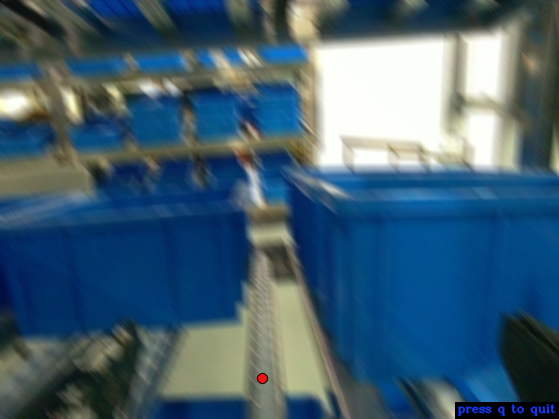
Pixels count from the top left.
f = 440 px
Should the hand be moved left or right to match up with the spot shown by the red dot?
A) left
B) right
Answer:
A)
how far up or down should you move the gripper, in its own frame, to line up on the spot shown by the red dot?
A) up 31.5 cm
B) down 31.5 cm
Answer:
B)
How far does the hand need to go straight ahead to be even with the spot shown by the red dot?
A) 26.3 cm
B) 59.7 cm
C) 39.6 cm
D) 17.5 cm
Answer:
A)
